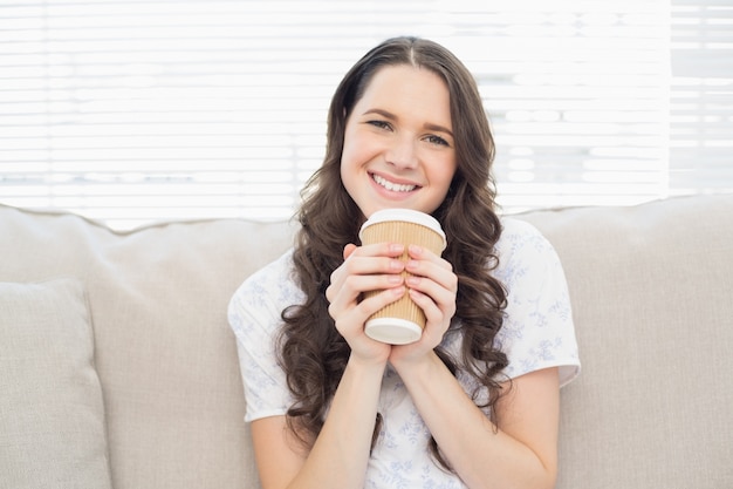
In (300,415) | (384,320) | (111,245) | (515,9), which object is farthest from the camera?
(515,9)

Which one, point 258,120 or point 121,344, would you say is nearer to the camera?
point 121,344

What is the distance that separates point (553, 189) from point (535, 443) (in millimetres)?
1153

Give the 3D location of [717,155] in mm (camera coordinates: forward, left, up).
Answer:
(2312, -1046, 265)

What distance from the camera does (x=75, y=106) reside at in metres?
2.32

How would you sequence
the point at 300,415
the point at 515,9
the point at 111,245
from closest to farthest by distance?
the point at 300,415 → the point at 111,245 → the point at 515,9

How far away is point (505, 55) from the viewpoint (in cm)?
227

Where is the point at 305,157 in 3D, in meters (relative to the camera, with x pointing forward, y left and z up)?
(2.32, 0.18, 0.26)

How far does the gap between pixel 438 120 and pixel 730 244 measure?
2.16 feet

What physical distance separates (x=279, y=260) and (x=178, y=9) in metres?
1.09

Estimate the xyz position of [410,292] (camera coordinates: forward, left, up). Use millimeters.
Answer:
(1056, -60, -65)

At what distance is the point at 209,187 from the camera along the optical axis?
2336 millimetres

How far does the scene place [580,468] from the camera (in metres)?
1.46

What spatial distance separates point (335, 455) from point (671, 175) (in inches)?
59.6

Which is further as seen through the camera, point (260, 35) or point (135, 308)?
point (260, 35)

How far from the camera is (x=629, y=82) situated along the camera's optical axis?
2.26 m

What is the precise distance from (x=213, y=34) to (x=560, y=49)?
1.01 meters

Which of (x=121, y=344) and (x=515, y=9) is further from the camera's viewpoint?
(x=515, y=9)

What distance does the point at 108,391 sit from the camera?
4.93 feet

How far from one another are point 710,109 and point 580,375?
121 centimetres

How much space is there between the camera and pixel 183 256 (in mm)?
1612

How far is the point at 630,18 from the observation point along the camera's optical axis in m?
2.24

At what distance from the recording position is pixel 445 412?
1.27 m
